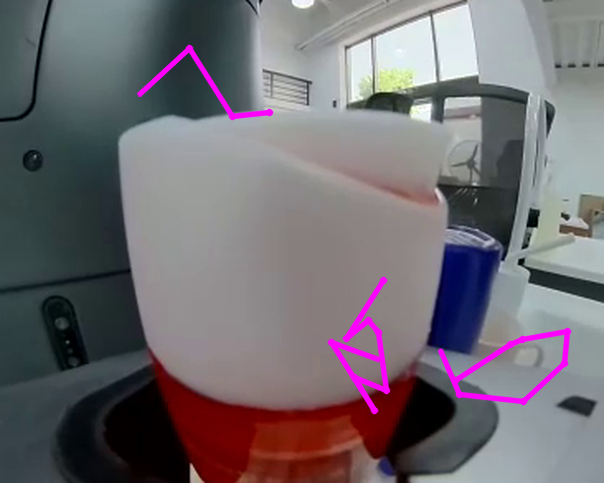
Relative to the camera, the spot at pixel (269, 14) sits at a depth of 4459 mm.
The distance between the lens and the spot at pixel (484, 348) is 163 mm.
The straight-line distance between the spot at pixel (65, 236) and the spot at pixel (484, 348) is 329 mm.
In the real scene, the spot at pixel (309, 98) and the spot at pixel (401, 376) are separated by 7309 mm, point to point.
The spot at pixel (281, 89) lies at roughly 5579 mm from the camera.
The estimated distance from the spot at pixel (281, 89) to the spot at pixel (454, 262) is 6699 mm.
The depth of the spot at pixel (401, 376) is 75 mm.
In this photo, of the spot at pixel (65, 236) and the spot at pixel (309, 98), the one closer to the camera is the spot at pixel (65, 236).
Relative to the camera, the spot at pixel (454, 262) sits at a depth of 100 mm.
